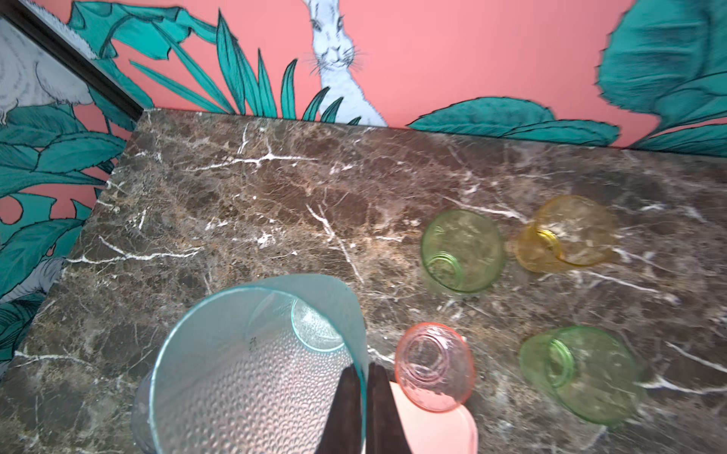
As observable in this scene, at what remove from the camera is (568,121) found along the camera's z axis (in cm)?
40.6

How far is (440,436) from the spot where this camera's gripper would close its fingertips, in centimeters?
31.8

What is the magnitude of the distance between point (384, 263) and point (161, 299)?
392mm

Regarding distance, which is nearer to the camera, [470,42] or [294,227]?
[470,42]

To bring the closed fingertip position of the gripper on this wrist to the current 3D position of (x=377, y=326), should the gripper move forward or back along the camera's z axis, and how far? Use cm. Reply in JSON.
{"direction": "forward", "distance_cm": 28.6}

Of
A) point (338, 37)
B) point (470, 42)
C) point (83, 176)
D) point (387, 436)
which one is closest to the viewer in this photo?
point (387, 436)

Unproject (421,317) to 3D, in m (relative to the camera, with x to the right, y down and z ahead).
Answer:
(0.090, 0.114, 0.376)

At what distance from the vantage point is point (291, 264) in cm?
43.0

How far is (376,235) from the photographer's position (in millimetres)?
424

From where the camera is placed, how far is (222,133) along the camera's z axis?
540 mm

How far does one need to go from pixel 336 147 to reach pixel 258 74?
0.179 m

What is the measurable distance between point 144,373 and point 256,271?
0.748 ft

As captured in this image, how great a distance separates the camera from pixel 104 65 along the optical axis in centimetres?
51.9

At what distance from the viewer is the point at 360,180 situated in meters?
0.459

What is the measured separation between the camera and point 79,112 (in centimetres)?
53.6

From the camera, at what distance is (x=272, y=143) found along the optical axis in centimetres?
51.3

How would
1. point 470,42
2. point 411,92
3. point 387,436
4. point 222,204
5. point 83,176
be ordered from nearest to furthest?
point 387,436 → point 470,42 → point 411,92 → point 222,204 → point 83,176

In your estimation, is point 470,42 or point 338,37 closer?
point 470,42

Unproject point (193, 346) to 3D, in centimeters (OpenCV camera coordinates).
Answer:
(-6.5, 4.1, 9.9)

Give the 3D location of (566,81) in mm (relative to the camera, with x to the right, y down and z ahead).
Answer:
(287, -201, 354)

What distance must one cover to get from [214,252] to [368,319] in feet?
0.976

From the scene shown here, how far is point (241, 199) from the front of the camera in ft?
1.586

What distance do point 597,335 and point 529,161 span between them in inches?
10.55

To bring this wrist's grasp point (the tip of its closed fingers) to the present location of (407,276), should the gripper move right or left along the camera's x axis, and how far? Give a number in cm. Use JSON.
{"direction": "right", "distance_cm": 7.4}

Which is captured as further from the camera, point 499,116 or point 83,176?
point 83,176

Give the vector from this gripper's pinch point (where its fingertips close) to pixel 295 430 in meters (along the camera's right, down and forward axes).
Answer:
(-0.028, 0.034, 0.023)

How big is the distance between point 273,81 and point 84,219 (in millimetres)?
522
